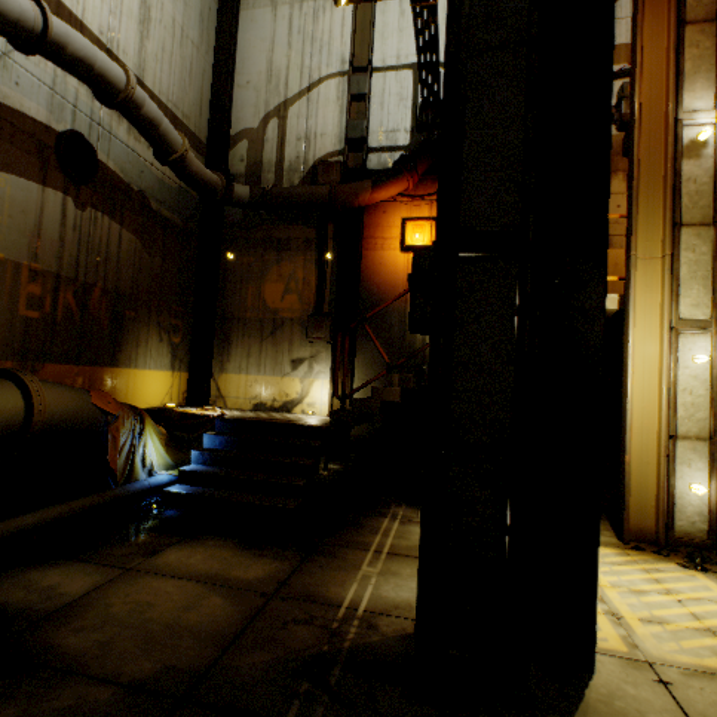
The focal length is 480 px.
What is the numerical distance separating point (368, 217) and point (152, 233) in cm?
458

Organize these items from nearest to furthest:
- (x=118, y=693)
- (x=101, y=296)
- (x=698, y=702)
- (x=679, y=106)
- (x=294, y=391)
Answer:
(x=118, y=693), (x=698, y=702), (x=679, y=106), (x=101, y=296), (x=294, y=391)

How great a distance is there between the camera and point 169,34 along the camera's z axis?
9.55 metres

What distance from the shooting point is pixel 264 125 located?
36.6 feet

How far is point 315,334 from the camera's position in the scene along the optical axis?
34.1 ft

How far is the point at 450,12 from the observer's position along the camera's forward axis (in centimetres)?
367

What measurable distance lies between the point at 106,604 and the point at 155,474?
366 centimetres

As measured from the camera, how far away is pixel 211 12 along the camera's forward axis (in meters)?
11.1

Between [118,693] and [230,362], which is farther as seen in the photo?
[230,362]

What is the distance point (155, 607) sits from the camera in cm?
385

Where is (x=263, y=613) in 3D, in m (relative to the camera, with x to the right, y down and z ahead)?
(-0.80, 2.11, 3.92)

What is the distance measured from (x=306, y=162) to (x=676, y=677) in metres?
10.6

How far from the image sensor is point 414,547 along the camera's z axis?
588 cm

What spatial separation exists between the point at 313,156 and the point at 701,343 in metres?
8.34

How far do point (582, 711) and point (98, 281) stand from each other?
8.41m

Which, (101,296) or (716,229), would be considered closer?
(716,229)

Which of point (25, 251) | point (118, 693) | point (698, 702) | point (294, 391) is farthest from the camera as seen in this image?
point (294, 391)

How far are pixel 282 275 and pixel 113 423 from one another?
5308 millimetres

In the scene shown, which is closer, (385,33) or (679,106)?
(679,106)

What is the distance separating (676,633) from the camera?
421 cm

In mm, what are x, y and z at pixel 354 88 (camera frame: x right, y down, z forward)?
(-140, -6032, 10550)

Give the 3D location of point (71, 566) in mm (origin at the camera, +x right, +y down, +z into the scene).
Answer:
(-2809, 2024, 4509)

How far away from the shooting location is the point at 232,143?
11287 millimetres
